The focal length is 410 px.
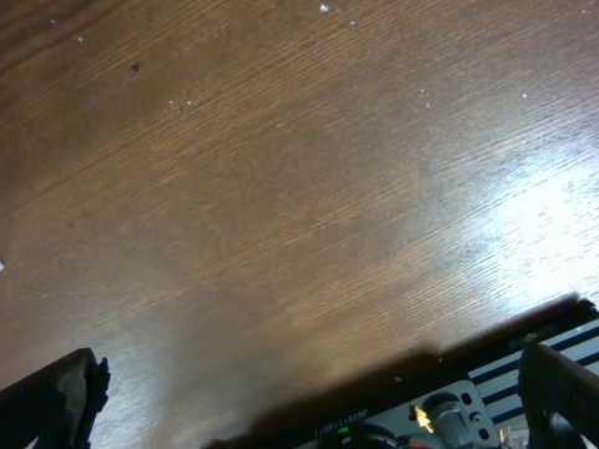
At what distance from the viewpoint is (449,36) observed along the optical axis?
245mm

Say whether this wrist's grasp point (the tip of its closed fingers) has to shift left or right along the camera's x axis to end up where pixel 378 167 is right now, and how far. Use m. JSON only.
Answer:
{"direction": "right", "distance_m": 0.054}

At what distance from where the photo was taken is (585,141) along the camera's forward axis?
0.262m

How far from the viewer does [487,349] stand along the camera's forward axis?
12.05 inches

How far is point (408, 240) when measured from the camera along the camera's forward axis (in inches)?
11.18

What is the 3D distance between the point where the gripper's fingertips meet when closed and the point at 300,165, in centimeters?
19.0

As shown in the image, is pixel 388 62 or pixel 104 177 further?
pixel 104 177

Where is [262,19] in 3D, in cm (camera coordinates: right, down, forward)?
(-2.2, -12.4, 24.3)

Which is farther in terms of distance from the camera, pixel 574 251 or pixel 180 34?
pixel 574 251

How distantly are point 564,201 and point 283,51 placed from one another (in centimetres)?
21.2

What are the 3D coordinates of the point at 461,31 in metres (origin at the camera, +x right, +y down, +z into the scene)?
(0.098, -0.117, 0.244)

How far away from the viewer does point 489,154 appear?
0.266 meters

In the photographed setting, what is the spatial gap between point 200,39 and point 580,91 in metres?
0.240

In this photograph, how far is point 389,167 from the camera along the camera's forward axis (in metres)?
0.269

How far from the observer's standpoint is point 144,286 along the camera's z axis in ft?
0.974

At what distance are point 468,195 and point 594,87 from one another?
0.099 meters

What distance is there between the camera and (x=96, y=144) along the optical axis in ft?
0.874

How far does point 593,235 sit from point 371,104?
0.181 meters

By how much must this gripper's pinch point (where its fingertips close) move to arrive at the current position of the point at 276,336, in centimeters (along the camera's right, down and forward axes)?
(-1.6, 5.0, 21.3)

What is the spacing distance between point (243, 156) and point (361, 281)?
0.397 feet

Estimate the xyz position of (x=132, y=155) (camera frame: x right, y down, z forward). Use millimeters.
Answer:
(-111, -46, 268)

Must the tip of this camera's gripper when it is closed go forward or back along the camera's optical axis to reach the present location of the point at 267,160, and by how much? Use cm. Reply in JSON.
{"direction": "forward", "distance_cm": 17.4}

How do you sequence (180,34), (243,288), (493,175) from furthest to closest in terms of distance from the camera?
(243,288) > (493,175) > (180,34)

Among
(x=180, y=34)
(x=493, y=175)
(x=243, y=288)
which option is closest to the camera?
(x=180, y=34)

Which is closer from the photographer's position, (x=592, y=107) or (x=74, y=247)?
(x=592, y=107)

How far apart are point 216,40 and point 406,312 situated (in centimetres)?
22.7

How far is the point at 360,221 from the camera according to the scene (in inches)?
11.03
